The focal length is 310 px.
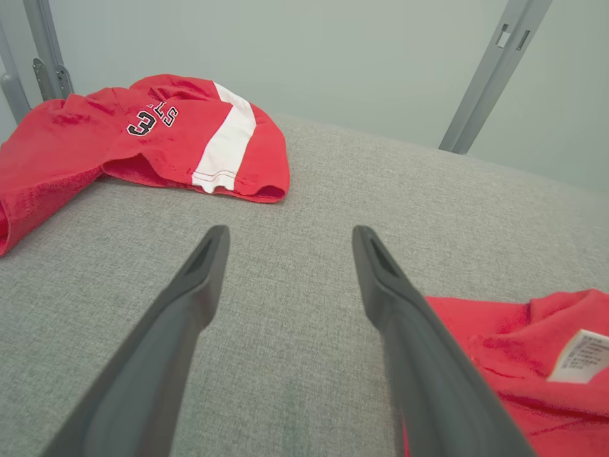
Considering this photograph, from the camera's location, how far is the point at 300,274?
209 millimetres

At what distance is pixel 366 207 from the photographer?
0.889 feet

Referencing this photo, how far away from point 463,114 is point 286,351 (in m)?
0.675

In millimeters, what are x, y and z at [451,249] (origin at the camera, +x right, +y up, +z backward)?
(114, -16, -251)

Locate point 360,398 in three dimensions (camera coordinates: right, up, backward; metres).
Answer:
(0.029, -0.087, -0.164)

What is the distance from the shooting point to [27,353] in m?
0.149

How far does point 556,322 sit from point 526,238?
0.371 ft

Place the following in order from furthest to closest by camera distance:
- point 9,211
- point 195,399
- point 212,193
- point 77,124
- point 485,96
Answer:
1. point 485,96
2. point 77,124
3. point 212,193
4. point 9,211
5. point 195,399

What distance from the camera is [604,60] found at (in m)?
0.567

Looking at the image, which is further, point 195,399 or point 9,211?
point 9,211

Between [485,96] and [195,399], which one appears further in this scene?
[485,96]

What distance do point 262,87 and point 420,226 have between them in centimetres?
56.4

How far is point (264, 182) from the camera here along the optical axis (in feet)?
0.822

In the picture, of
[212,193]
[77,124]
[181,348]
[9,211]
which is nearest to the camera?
[181,348]

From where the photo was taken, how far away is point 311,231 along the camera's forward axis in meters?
0.238

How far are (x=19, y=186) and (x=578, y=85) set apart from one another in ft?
2.833

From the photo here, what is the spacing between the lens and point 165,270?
0.194 metres

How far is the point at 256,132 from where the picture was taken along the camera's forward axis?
0.309 meters

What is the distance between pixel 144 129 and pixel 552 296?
339mm

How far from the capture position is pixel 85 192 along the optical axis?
0.760ft

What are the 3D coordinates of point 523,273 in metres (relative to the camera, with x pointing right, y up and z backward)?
(0.166, -0.034, -0.245)

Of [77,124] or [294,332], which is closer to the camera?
[294,332]

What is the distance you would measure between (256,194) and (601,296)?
252mm
